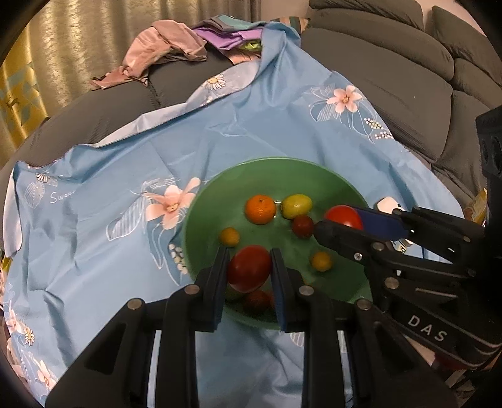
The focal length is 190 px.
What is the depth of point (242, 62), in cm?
51.9
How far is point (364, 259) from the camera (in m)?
0.09
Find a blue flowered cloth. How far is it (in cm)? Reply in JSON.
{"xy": [109, 175], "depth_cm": 36.8}
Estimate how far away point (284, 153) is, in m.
0.38
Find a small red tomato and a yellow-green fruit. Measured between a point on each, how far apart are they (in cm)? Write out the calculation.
Small red tomato: pixel (302, 226), depth ≈ 24.1 cm
Yellow-green fruit: pixel (296, 205), depth ≈ 25.6 cm
Gap in the image plane ≈ 2.7 cm
Depth gap = 25.6 − 24.1 = 1.5 cm
Total distance = √(gap in the image plane² + depth gap²) = √(2.7² + 1.5²) = 3.1 cm
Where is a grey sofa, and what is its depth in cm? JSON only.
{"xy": [392, 78], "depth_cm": 40.5}
